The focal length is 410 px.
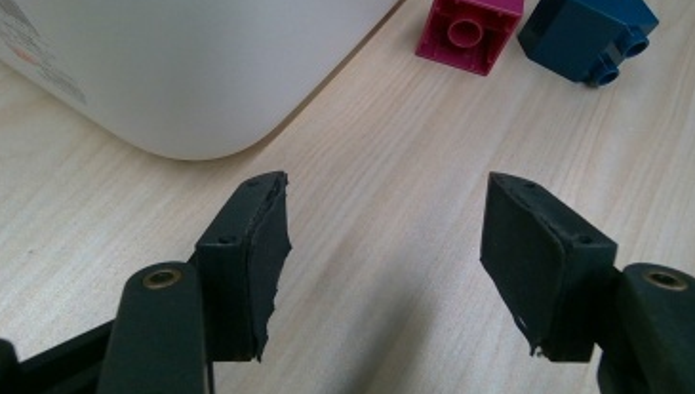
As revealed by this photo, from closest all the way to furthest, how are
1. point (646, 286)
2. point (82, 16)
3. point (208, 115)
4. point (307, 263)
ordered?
point (646, 286) < point (82, 16) < point (208, 115) < point (307, 263)

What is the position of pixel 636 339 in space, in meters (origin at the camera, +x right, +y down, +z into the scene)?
(0.033, 0.016, 0.047)

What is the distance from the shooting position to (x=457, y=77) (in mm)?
169

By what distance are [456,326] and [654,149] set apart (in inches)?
4.52

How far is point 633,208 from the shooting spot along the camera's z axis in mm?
150

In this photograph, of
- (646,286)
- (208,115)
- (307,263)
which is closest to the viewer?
(646,286)

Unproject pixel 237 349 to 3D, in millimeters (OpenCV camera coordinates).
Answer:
(-20, 27, 74)

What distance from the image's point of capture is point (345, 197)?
0.458ft

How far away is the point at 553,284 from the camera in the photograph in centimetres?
5.9

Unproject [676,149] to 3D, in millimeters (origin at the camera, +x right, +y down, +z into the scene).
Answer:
(134, -19, 165)

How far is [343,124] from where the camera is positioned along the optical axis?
15.3cm

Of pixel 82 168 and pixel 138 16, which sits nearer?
pixel 138 16

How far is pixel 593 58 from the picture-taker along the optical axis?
0.164m

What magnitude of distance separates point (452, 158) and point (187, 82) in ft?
0.310

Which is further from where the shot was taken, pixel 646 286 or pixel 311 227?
pixel 311 227

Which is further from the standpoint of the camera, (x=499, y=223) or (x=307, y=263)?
(x=307, y=263)

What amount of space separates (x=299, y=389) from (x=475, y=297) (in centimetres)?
5.8

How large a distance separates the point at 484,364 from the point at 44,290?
0.416 feet

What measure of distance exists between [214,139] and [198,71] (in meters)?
0.027

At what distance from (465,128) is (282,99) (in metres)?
0.072

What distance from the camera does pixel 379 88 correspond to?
162 millimetres

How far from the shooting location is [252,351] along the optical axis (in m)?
0.075

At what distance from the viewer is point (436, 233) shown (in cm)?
13.7
